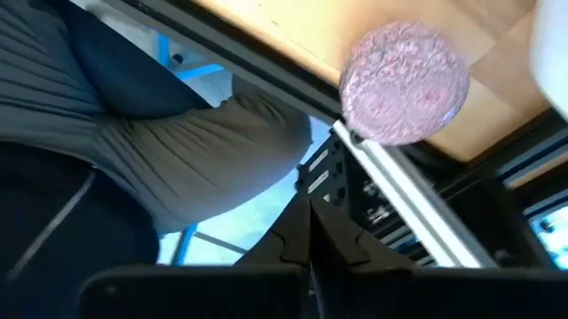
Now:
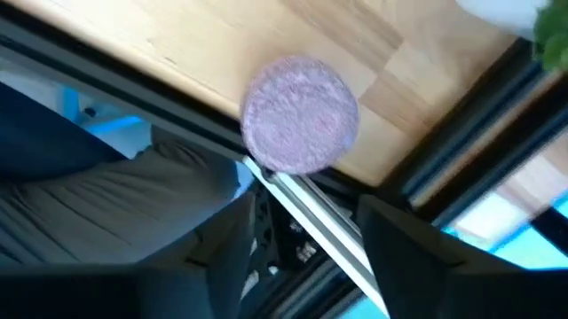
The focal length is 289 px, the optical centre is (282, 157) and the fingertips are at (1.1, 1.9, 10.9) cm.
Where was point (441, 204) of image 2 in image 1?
[545, 190]
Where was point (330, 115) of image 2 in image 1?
[435, 90]
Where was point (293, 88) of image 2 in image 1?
[401, 60]
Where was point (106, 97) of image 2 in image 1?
[207, 52]
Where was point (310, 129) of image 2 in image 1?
[411, 103]
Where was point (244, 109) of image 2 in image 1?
[345, 77]
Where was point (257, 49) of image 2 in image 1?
[363, 13]
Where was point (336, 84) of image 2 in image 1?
[450, 57]
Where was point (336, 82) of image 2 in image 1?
[450, 55]
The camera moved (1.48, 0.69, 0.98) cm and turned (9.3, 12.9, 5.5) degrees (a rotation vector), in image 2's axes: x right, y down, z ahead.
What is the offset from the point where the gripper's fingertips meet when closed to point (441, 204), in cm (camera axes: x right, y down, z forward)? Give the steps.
Same point in image 1: (545, 190)
Lens distortion: small, but there's too little parallax to triangulate reliably
Depth by eye ≈ 22.7 cm
Right of the camera = (x − centre x) × depth ÷ focal length = (441 − 282) × 22.7 ÷ 289 = 12.5 cm
Down from the camera = (y − centre y) × depth ÷ focal length = (204 − 157) × 22.7 ÷ 289 = 3.7 cm
Offset = (right, down, depth) − fingertips = (12.5, 3.7, 22.7) − (1.1, 1.9, 10.9) = (11.4, 1.8, 11.8) cm
Would the fingertips close on that exact spot? no
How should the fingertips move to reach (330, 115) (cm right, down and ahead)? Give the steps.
Same point in image 1: (435, 90)
Lens distortion: small
Without the rotation = (435, 90) rotated by (-9.3, -12.9, -5.5) degrees = (353, 132)
Shift in x = 353 − 330 = 23 px
Pixels from centre = 353 − 282 = 71 px
Depth = (focal length × move right − pixels from centre × move ahead) ÷ shift = (289 × 1.48 − 71 × 0.98) ÷ 23 = (427.72 − 69.58) ÷ 23 = 358.14 ÷ 23 = 15.6 cm
Right of the camera = (x − centre x) × depth ÷ focal length = (330 − 282) × 15.6 ÷ 289 = 2.6 cm
Down from the camera = (y − centre y) × depth ÷ focal length = (115 − 157) × 15.6 ÷ 289 = -2.3 cm
Offset = (right, down, depth) − fingertips = (2.6, -2.3, 15.6) − (1.1, 1.9, 10.9) = (1.5, -4.2, 4.7) cm
Would the fingertips close on that exact spot? no
